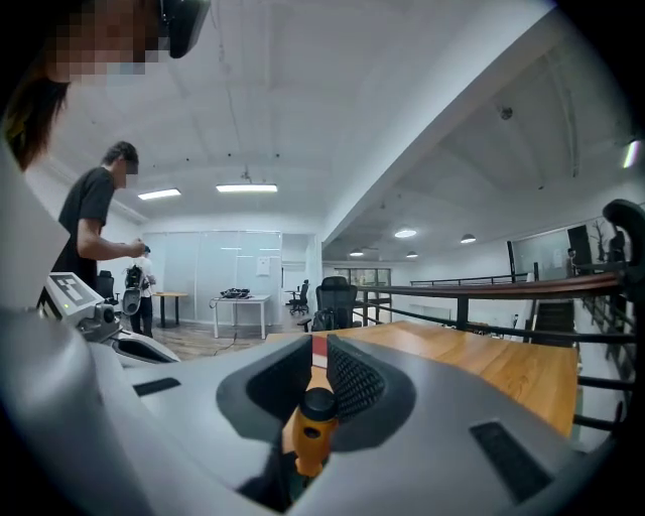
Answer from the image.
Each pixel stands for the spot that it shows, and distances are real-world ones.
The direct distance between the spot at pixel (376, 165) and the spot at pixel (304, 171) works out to 2.26 m.
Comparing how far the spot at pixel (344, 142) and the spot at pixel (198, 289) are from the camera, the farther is the spot at pixel (198, 289).
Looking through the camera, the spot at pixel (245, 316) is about 3.32 m away.
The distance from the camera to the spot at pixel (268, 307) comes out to 3.53 m.
